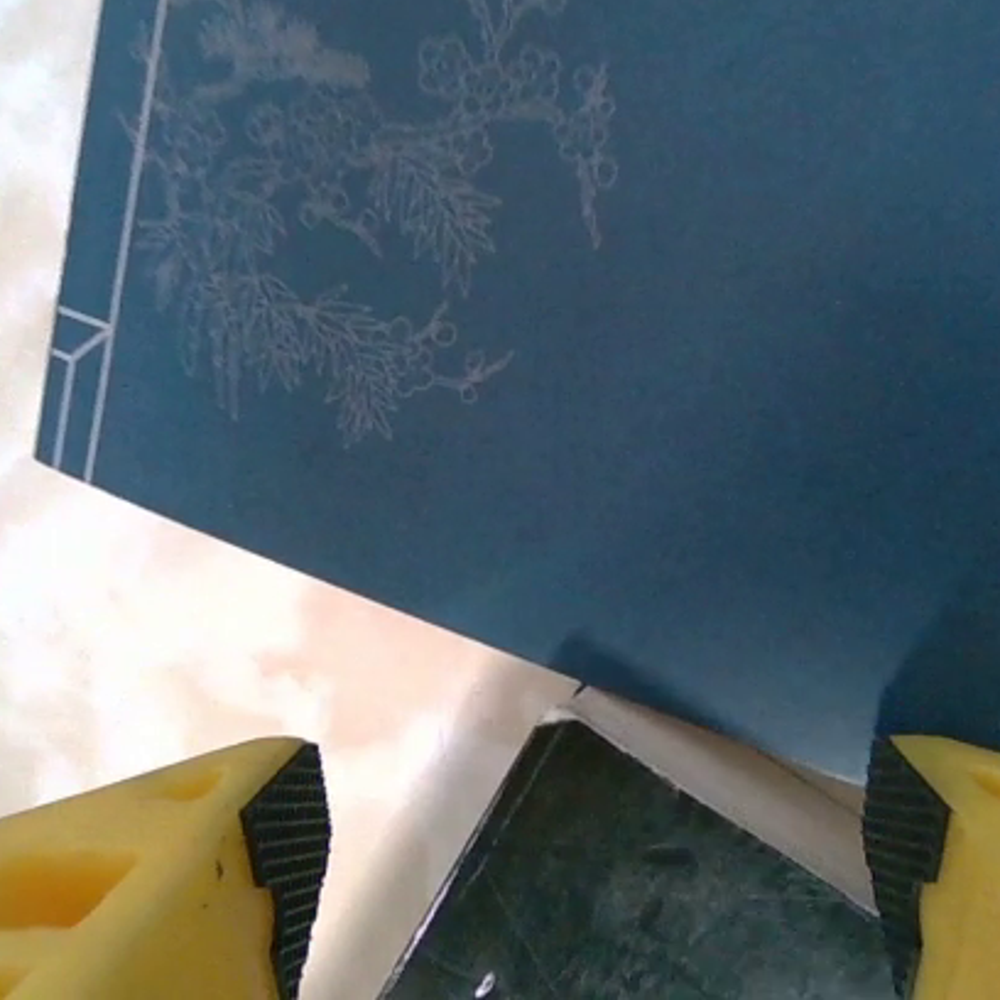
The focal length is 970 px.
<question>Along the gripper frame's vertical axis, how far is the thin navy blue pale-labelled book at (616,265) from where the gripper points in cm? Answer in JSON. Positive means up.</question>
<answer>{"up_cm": 4}</answer>
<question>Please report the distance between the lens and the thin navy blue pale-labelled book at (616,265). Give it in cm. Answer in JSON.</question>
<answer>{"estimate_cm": 10}</answer>
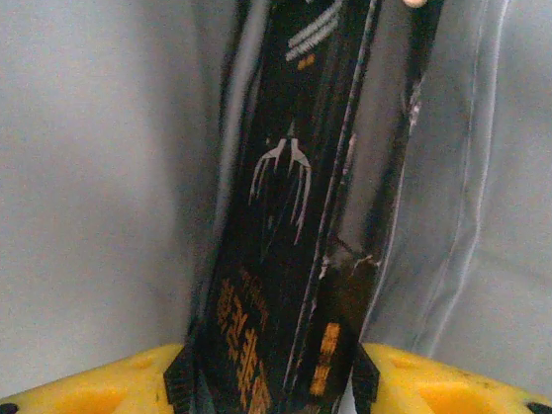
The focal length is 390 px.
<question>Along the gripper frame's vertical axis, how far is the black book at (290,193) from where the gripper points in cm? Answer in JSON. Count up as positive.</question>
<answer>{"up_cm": 4}</answer>
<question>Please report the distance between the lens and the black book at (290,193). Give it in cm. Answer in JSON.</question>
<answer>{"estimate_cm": 9}</answer>
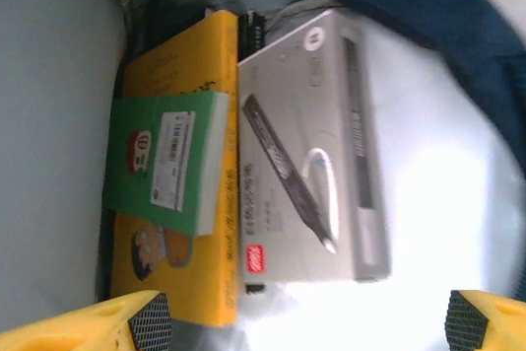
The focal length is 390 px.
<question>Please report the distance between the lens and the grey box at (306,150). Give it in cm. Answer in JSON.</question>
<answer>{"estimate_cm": 22}</answer>
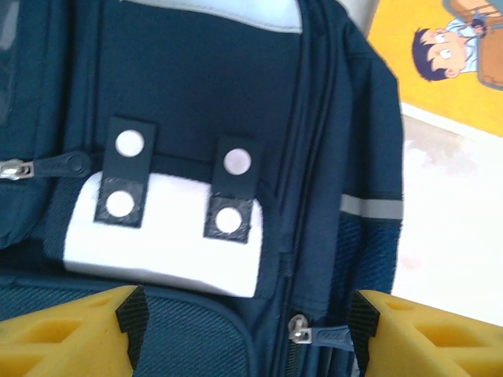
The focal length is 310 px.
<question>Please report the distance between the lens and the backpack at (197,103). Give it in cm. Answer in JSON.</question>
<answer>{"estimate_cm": 17}</answer>
